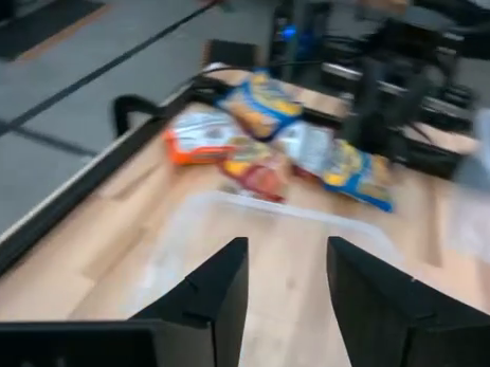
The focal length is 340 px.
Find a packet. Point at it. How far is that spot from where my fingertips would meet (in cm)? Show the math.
Where the fingertips would meet: pixel (287, 253), depth ≈ 11.0 cm
Packet: pixel (357, 176), depth ≈ 55.8 cm
Ahead = object depth − fingertip depth = 55.8 − 11.0 = 44.8 cm
Right of the fingertips ≈ 15.4 cm
Down from the fingertips ≈ -4.7 cm
Straight-line distance = √(ahead² + right² + down²) = √(44.8² + 15.4² + (-4.7)²) = 47.6 cm
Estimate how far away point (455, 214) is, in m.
0.568
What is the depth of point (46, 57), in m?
2.606
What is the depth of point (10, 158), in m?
1.761
